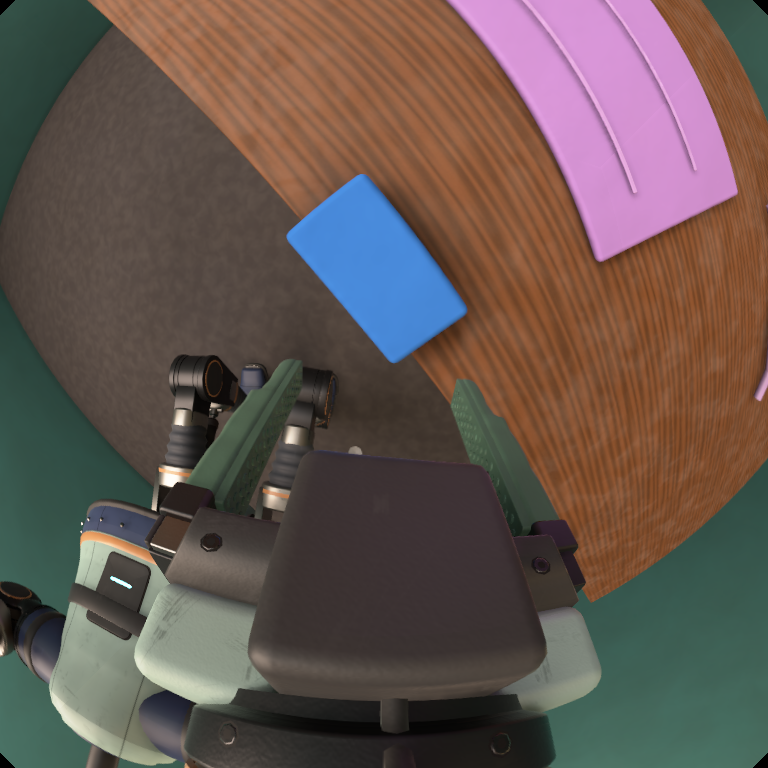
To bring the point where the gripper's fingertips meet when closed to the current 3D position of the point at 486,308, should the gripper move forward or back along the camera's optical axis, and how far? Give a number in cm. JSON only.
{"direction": "forward", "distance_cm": 9.9}

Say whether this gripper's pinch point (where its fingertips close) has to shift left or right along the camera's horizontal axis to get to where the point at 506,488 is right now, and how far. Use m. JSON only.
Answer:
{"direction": "right", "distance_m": 0.042}

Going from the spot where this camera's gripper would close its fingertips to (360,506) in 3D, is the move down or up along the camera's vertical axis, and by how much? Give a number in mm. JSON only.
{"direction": "down", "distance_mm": 16}

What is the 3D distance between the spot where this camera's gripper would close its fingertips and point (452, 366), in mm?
141

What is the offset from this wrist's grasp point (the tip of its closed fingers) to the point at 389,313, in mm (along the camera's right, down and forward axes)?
(7, -52, 67)

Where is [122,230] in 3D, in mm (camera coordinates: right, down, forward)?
(-994, -583, 833)

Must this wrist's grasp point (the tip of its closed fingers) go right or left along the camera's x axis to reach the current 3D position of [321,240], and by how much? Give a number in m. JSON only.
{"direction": "left", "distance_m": 0.042}

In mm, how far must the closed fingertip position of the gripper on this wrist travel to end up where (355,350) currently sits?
911

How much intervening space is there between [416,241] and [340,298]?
70 millimetres

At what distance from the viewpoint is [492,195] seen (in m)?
0.22

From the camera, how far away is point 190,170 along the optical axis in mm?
770

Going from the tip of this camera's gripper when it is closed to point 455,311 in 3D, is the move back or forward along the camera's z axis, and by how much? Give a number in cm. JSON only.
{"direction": "forward", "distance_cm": 6.6}

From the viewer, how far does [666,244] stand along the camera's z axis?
228 mm

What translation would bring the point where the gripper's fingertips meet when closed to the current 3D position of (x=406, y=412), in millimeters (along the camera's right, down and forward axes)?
(86, 105, 1006)

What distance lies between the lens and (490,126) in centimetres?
19.6

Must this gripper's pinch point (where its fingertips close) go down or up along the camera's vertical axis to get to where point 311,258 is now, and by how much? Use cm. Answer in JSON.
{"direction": "up", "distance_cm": 9.1}

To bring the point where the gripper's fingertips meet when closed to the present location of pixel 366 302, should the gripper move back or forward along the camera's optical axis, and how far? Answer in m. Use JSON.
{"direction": "forward", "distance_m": 0.063}

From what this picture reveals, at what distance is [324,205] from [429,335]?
12.6cm

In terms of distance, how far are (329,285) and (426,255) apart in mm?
74

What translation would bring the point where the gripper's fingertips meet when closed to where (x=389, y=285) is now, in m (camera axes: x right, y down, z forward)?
(0.007, -0.072, 0.058)
